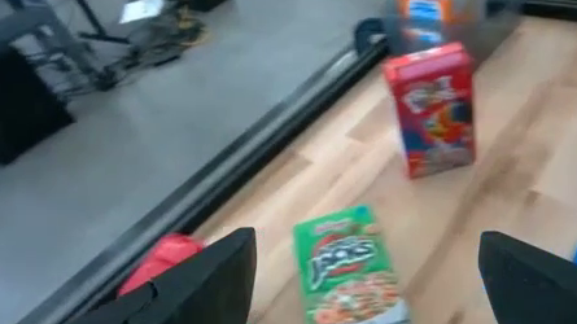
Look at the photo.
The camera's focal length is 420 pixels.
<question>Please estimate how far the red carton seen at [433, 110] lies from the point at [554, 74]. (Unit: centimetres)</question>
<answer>Measured point to point, the red carton seen at [433, 110] and the point at [554, 74] are 23.2 centimetres apart.</answer>
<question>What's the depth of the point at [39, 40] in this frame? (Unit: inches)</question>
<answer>Seen from the camera, the point at [39, 40] lies at a depth of 122.3 inches.</answer>
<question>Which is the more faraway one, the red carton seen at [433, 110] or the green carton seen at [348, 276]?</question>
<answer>In this photo, of the red carton seen at [433, 110] and the green carton seen at [348, 276], the more distant one is the red carton.</answer>
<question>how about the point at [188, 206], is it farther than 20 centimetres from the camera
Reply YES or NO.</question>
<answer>YES</answer>
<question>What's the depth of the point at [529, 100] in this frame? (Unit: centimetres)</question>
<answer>The camera sees the point at [529, 100] at a depth of 47.5 centimetres.</answer>
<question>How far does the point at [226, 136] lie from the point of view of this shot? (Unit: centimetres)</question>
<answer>The camera sees the point at [226, 136] at a depth of 230.6 centimetres.</answer>
